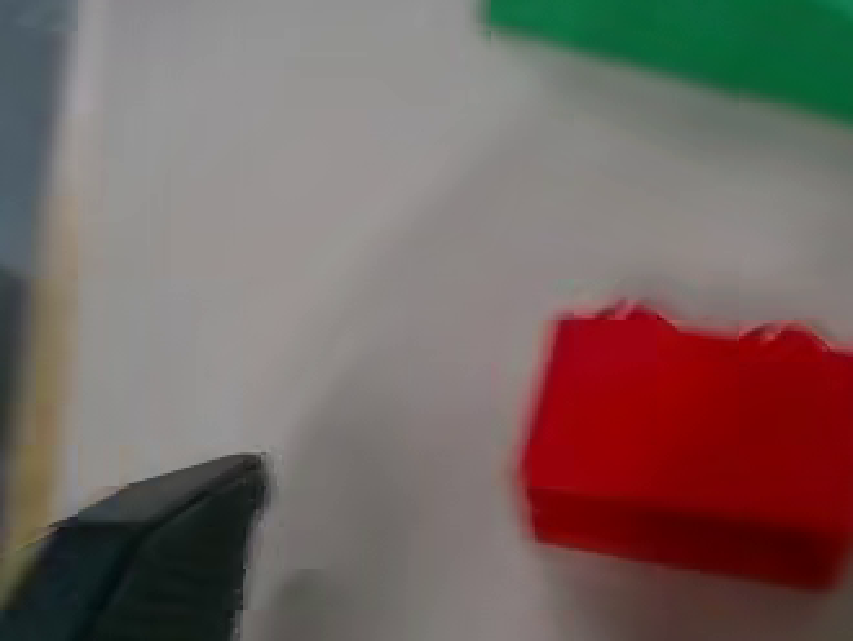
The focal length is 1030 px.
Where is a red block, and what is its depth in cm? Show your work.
Pixel: (696, 440)
Opposite edges: (677, 566), (717, 332)
Span in the image = √((717 - 677)² + (566 - 332)²) = 237 px
Actual span ≈ 2.3 cm
Distance from the camera = focal length × actual span / span in the image = 1030 × 2.3 / 237 = 10.0 cm
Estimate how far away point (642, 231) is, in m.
0.12
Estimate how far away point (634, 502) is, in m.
0.09
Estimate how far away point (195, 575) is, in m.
0.08
